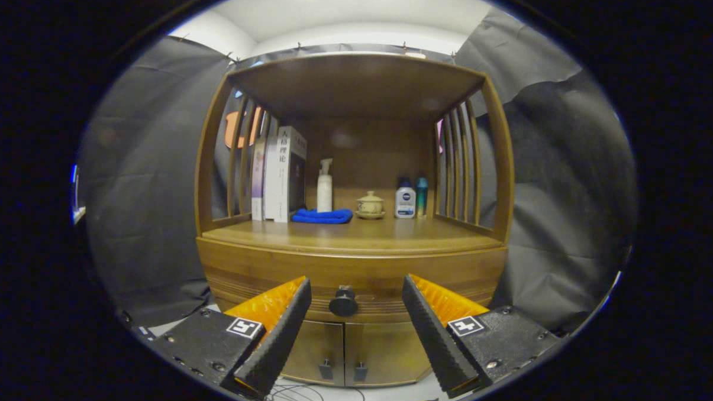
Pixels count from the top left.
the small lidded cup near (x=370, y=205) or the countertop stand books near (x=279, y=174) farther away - the small lidded cup
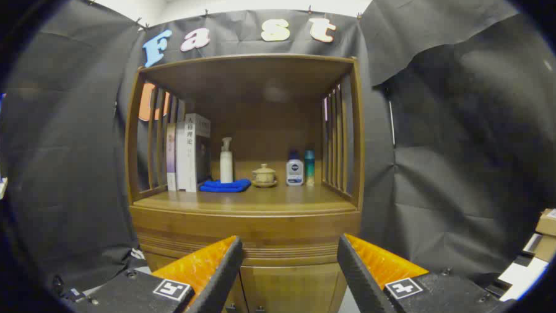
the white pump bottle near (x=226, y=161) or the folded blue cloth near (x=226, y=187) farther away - the white pump bottle
